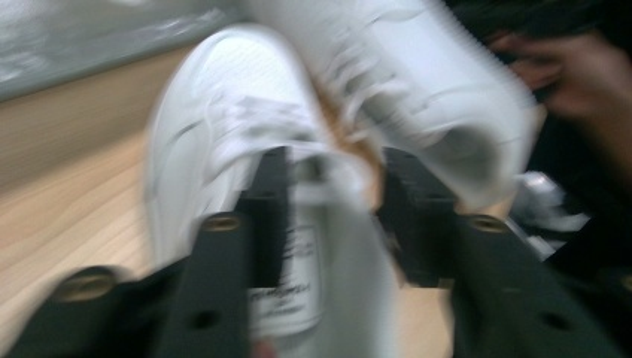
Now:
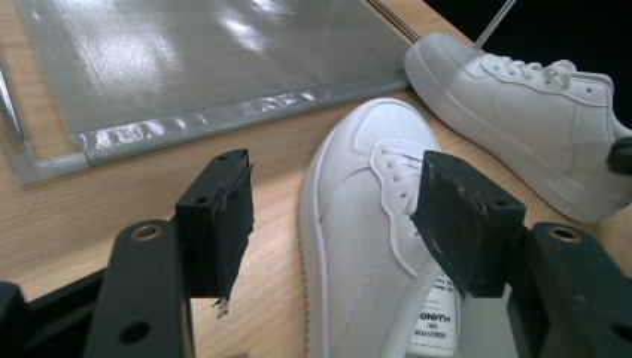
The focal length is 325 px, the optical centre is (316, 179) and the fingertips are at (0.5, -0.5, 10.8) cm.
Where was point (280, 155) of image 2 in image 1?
[112, 118]
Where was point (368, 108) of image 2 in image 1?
[210, 45]
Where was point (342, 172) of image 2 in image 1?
[171, 132]
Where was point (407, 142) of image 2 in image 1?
[250, 84]
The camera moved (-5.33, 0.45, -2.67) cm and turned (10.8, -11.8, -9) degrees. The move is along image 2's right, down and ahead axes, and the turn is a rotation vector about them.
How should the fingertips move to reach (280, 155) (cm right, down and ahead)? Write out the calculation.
Match in image 1: (112, 118)
Lens distortion: small
Without the rotation = (112, 118) rotated by (-10.8, 11.8, 9) degrees = (205, 160)
Parallax in x = 205 - 280 = -75 px
Pixels from centre = 205 - 316 = -111 px
Depth = (focal length * move right - pixels from centre * move ahead) / parallax = (325 * (-5.33) - (-111) * (-2.67)) / (-75) = (-1732.25 - 296.37) / (-75) = -2028.62 / (-75) = 27.0 cm
Right of the camera = (x - centre x) * depth / focal length = (280 - 316) * 27.0 / 325 = -3.0 cm
Down from the camera = (y - centre y) * depth / focal length = (155 - 179) * 27.0 / 325 = -2.0 cm
Offset = (right, down, depth) - fingertips = (-3.0, -2.0, 27.0) - (0.5, -0.5, 10.8) = (-3.5, -1.5, 16.2) cm
Would the fingertips close on that exact spot? no
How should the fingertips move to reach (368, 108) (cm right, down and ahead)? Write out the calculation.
Match in image 1: (210, 45)
Lens distortion: small
Without the rotation = (210, 45) rotated by (-10.8, 11.8, 9) degrees = (300, 107)
Parallax in x = 300 - 368 = -68 px
Pixels from centre = 300 - 316 = -16 px
Depth = (focal length * move right - pixels from centre * move ahead) / parallax = (325 * (-5.33) - (-16) * (-2.67)) / (-68) = (-1732.25 - 42.72) / (-68) = -1774.97 / (-68) = 26.1 cm
Right of the camera = (x - centre x) * depth / focal length = (368 - 316) * 26.1 / 325 = 4.2 cm
Down from the camera = (y - centre y) * depth / focal length = (108 - 179) * 26.1 / 325 = -5.7 cm
Offset = (right, down, depth) - fingertips = (4.2, -5.7, 26.1) - (0.5, -0.5, 10.8) = (3.7, -5.2, 15.3) cm
Would the fingertips close on that exact spot? no
